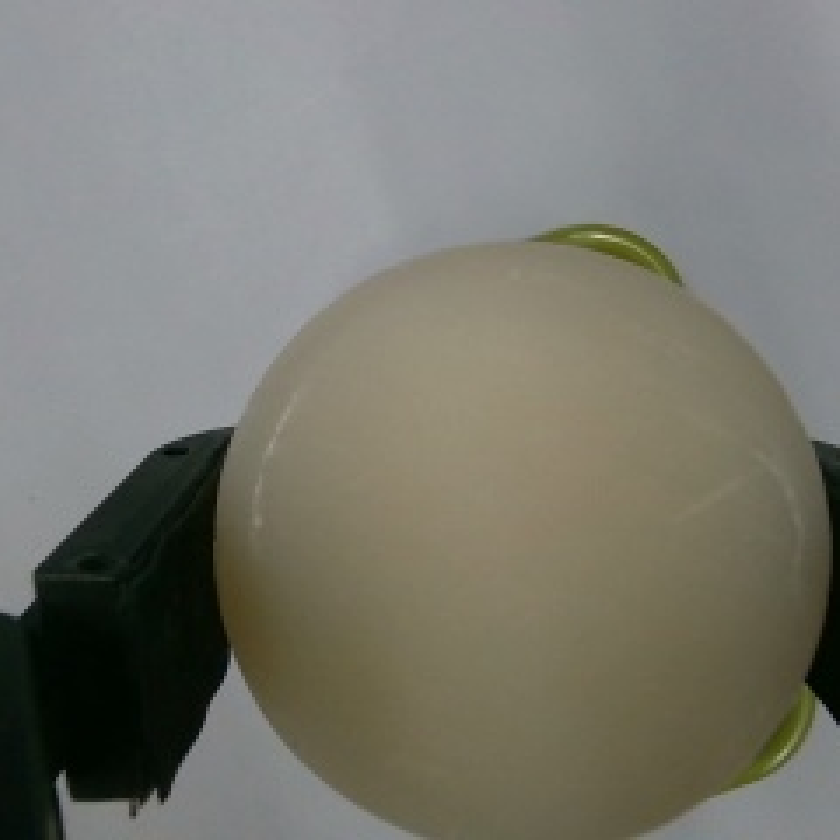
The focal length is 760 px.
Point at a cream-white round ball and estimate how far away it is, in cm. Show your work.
Position in the image: (523, 516)
Edge pixels: (218, 540), (827, 540)
Span in pixels = 827 - 218 = 609 px
Real span ≈ 6.3 cm
Distance = focal length · real span / span in pixels = 760 · 6.3 / 609 = 7.9 cm
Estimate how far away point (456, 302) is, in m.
0.076
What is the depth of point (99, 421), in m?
0.202
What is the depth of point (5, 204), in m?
0.203
